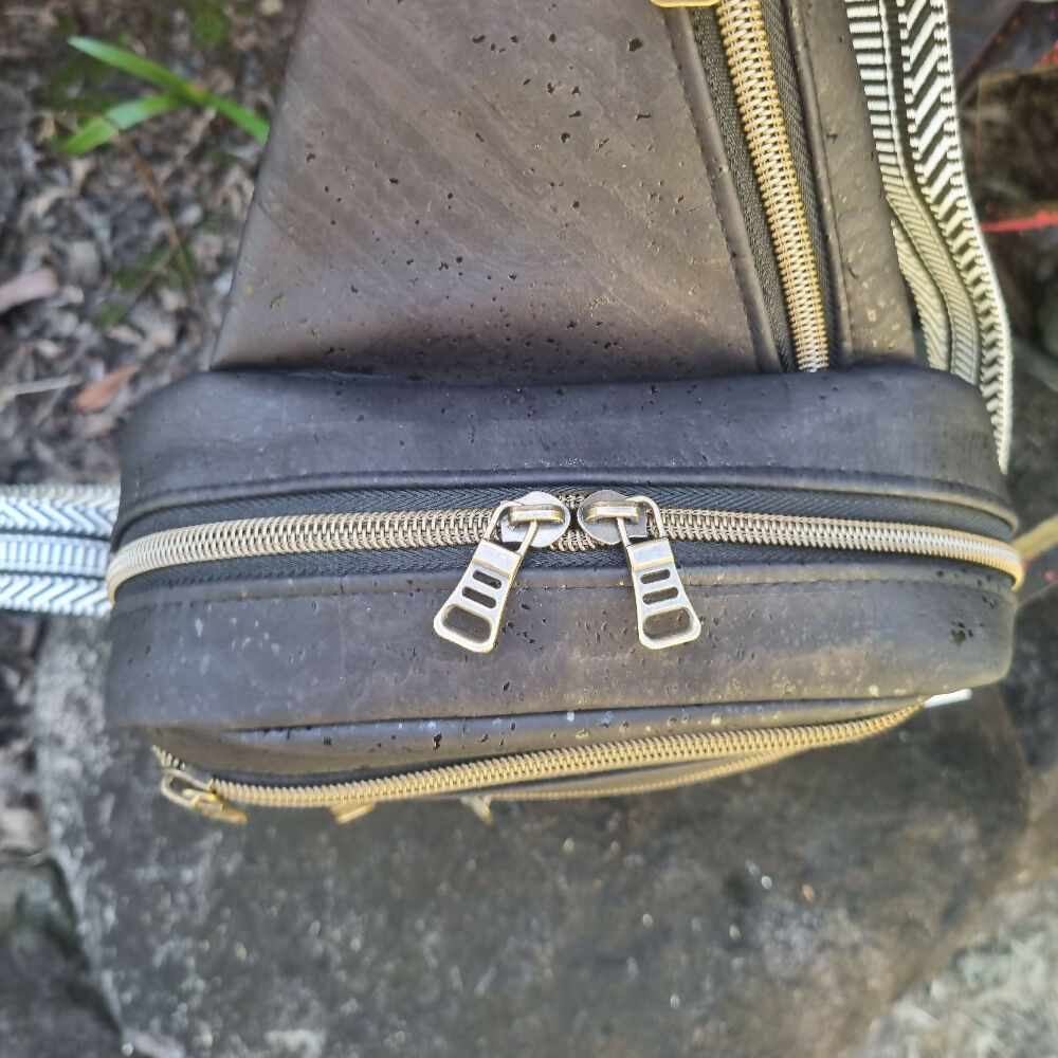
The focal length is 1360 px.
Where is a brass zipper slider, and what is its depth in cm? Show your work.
Pixel: (497, 568)
Endpoints: (451, 642), (546, 492)
Size in the image = sqrt((546 - 451)**2 + (642 - 492)**2) = 178 px
Actual size ~ 4.1 cm
Depth = focal length * actual size / size in the image = 1360 * 4.1 / 178 = 31.3 cm
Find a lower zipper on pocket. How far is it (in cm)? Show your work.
Pixel: (514, 770)
Endpoints: (176, 802), (916, 707)
Size in the image = sqrt((916 - 176)**2 + (802 - 707)**2) = 746 px
Actual size ~ 19.2 cm
Depth = focal length * actual size / size in the image = 1360 * 19.2 / 746 = 35.0 cm
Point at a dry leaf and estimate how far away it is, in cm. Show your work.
Pixel: (105, 388)
Endpoints: (76, 408), (139, 364)
Size in the image = sqrt((139 - 76)**2 + (408 - 364)**2) = 77 px
Actual size ~ 2.9 cm
Depth = focal length * actual size / size in the image = 1360 * 2.9 / 77 = 51.2 cm
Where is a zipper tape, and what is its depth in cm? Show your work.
Pixel: (475, 531)
Endpoints: (113, 557), (1008, 544)
Size in the image = sqrt((1008 - 113)**2 + (557 - 544)**2) = 895 px
Actual size ~ 21.3 cm
Depth = focal length * actual size / size in the image = 1360 * 21.3 / 895 = 32.4 cm
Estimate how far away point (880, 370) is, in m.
0.339
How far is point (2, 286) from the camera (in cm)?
51.3
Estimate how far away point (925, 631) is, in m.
0.327
